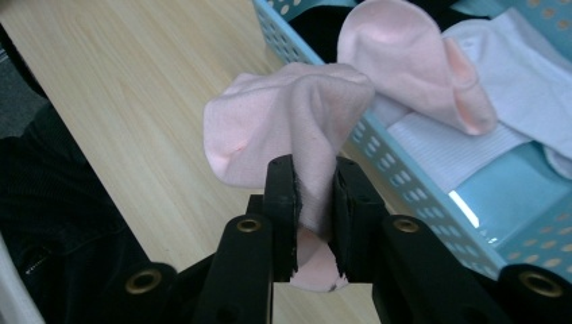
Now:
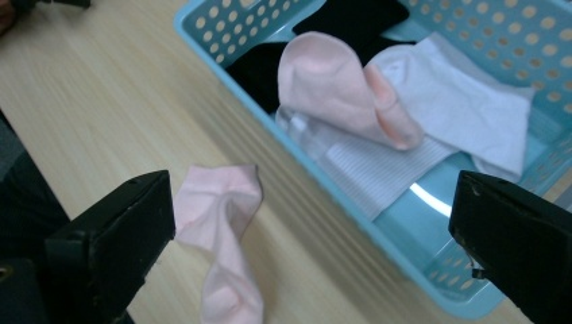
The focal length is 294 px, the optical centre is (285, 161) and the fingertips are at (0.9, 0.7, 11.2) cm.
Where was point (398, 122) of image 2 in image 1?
[476, 104]
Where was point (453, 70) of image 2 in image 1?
[531, 52]
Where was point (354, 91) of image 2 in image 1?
[431, 67]
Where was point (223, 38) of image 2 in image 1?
out of view
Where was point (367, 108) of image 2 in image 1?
[444, 87]
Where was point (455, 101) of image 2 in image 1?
[534, 87]
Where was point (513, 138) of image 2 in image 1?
out of view
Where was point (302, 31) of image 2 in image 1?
out of view
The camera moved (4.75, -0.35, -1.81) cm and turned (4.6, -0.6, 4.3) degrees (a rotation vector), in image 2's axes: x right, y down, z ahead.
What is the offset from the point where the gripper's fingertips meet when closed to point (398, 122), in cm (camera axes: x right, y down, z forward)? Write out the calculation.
Same point in image 1: (476, 104)
Lens distortion: small
Without the rotation = (476, 104) rotated by (-4.6, 0.6, -4.3) degrees = (474, 114)
Shift in x = 474 − 398 = 76 px
Pixels from centre = 474 − 285 = 189 px
Depth = (focal length × move right − pixels from centre × move ahead) ÷ shift = (294 × 4.75 − 189 × (-1.81)) ÷ 76 = (1396.5 − (-342.09)) ÷ 76 = 1738.59 ÷ 76 = 22.9 cm
Right of the camera = (x − centre x) × depth ÷ focal length = (398 − 285) × 22.9 ÷ 294 = 8.8 cm
Down from the camera = (y − centre y) × depth ÷ focal length = (122 − 161) × 22.9 ÷ 294 = -3.0 cm
From the fingertips = (right, down, depth) − fingertips = (8.8, -3.0, 22.9) − (0.9, 0.7, 11.2) = (7.9, -3.7, 11.7) cm
Between the fingers? no
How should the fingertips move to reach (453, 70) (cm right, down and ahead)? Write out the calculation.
Same point in image 1: (531, 52)
Lens distortion: small
Without the rotation = (531, 52) rotated by (-4.6, 0.6, -4.3) degrees = (521, 60)
Shift in x = 521 − 453 = 68 px
Pixels from centre = 521 − 285 = 236 px
Depth = (focal length × move right − pixels from centre × move ahead) ÷ shift = (294 × 4.75 − 236 × (-1.81)) ÷ 68 = (1396.5 − (-427.16)) ÷ 68 = 1823.66 ÷ 68 = 26.8 cm
Right of the camera = (x − centre x) × depth ÷ focal length = (453 − 285) × 26.8 ÷ 294 = 15.3 cm
Down from the camera = (y − centre y) × depth ÷ focal length = (70 − 161) × 26.8 ÷ 294 = -8.3 cm
From the fingertips = (right, down, depth) − fingertips = (15.3, -8.3, 26.8) − (0.9, 0.7, 11.2) = (14.4, -9.0, 15.6) cm
Between the fingers? no
